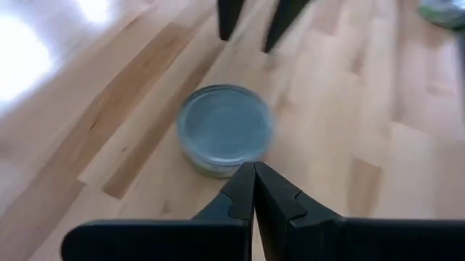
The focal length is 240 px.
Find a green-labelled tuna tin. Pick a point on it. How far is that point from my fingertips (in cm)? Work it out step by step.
Where the fingertips would meet: at (256, 173), depth ~ 11.0 cm
Green-labelled tuna tin: at (225, 118), depth ~ 21.2 cm
Ahead = object depth - fingertip depth = 21.2 - 11.0 = 10.2 cm
Right of the fingertips ~ -1.8 cm
Down from the fingertips ~ -3.2 cm
Total distance = sqrt(ahead**2 + right**2 + down**2) = sqrt(10.2**2 + (-1.8)**2 + (-3.2)**2) = 10.8 cm
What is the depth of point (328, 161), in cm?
23.7
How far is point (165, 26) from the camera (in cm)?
31.5
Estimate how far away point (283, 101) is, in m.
0.272
